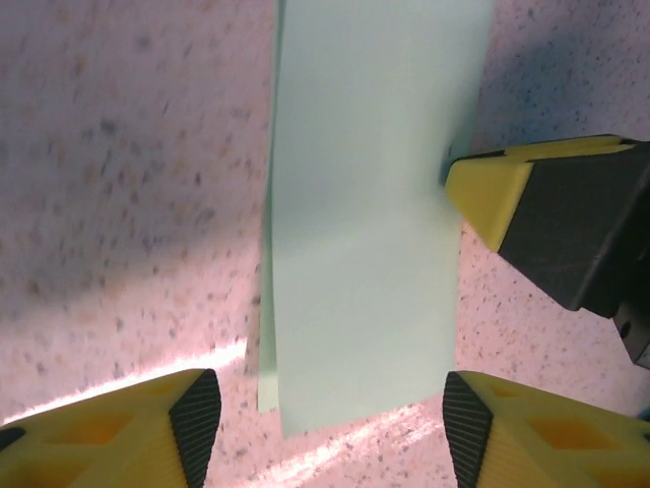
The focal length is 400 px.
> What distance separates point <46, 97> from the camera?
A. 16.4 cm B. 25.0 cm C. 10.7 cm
C.
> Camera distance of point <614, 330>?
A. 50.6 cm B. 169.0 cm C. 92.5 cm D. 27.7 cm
D.
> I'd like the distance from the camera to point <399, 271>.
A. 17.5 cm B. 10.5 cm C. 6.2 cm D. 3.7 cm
A.
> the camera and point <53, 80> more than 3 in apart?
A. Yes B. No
A.
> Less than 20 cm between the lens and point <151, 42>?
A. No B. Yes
B.
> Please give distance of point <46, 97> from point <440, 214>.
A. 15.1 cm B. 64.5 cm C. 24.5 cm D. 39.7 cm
A.
